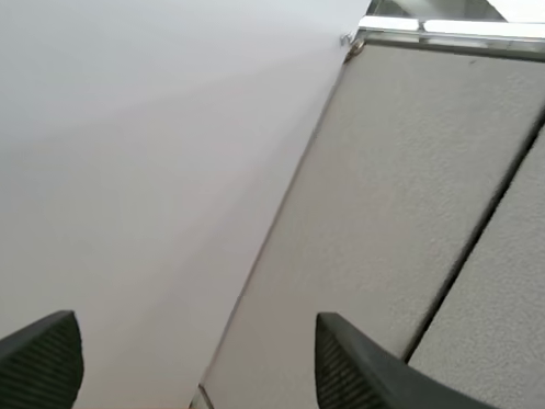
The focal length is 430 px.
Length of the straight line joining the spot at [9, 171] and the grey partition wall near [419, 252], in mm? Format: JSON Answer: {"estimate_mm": 451}
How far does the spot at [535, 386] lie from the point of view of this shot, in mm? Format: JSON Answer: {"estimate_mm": 362}
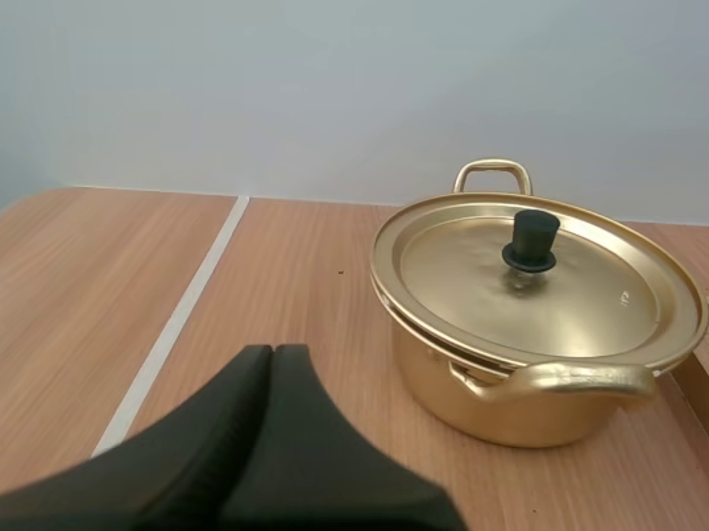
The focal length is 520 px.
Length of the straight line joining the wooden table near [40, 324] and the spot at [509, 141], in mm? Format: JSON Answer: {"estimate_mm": 400}
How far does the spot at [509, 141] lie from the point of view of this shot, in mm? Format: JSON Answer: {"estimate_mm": 458}
